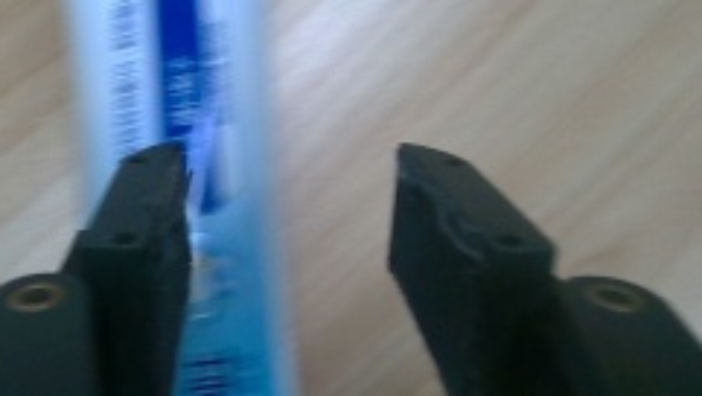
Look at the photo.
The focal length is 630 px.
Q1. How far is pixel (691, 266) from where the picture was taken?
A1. Around 164 mm

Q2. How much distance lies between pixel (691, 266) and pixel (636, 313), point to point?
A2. Around 100 mm

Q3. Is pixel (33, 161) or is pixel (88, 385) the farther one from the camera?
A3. Pixel (33, 161)

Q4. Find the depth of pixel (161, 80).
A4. Around 122 mm

